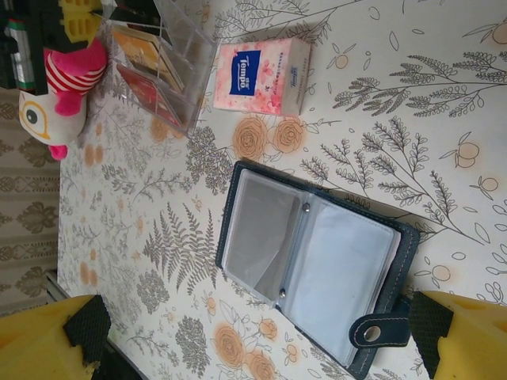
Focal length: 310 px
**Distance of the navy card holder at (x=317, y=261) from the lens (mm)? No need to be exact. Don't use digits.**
Two hundred fourteen millimetres.

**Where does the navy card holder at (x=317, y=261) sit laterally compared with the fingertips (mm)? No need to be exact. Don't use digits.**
Right by forty-two millimetres.

